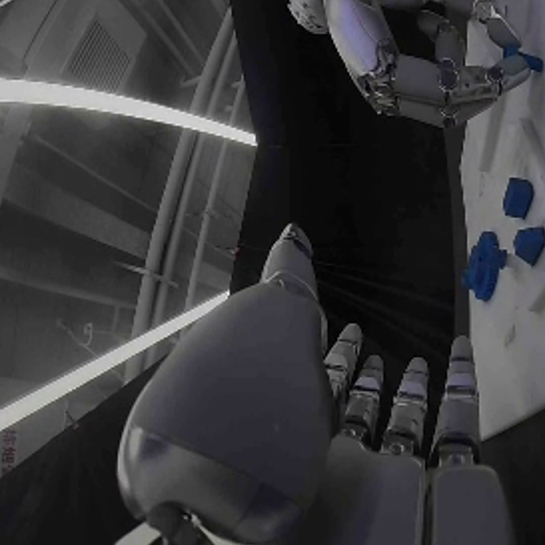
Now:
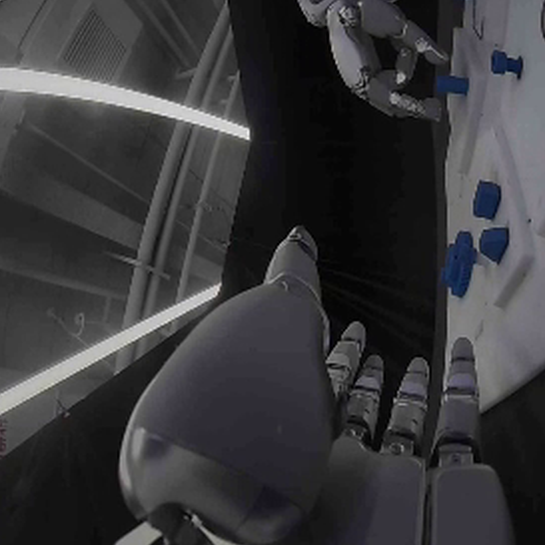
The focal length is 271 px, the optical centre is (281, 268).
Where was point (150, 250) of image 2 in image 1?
[158, 259]
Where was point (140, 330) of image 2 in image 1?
[149, 339]
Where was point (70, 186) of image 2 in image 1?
[77, 197]
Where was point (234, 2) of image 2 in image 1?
[237, 8]
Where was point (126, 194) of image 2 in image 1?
[133, 203]
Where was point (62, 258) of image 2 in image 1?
[70, 268]
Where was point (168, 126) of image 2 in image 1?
[174, 134]
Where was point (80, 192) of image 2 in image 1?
[87, 202]
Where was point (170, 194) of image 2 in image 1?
[177, 202]
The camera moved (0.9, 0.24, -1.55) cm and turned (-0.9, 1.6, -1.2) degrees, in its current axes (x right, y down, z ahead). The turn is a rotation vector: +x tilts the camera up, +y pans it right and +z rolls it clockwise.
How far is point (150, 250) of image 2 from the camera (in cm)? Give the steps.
In image 1: (158, 259)
Lens distortion: too large to triangulate
Depth by eye: about 231.6 cm
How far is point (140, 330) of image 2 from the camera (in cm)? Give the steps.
In image 1: (149, 339)
Lens distortion: too large to triangulate
Depth by eye: about 178.9 cm
